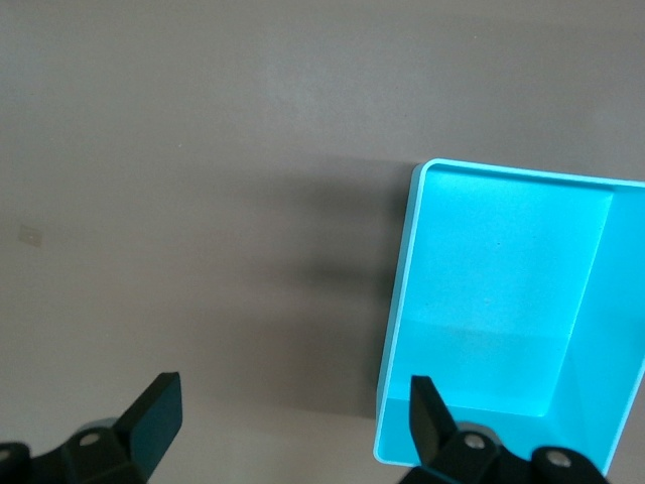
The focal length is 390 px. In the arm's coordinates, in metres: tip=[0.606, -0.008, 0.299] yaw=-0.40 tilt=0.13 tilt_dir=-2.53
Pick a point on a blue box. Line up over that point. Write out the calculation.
Blue box: at (518, 308)
Where the gripper would land: (330, 237)
Error right in the image ≈ 0.220 m
Error up in the image ≈ -0.085 m
Image right, in the arm's axes = (cos(yaw), sin(yaw)) = (cos(-0.40), sin(-0.40)) = (0.921, -0.389)
Image up, in the arm's axes = (-sin(yaw), cos(yaw)) = (0.389, 0.921)
Move = error right · image right + error up · image up = 0.220 · (0.921, -0.389) + (-0.085) · (0.389, 0.921) = (0.170, -0.164) m
New position = tip + move = (0.606, -0.008) + (0.170, -0.164) = (0.776, -0.172) m
Distance to move = √(0.170² + (-0.164)²) = 0.236 m
Already lined up (within 0.02 m)? 0.236 ≥ 0.02, so no
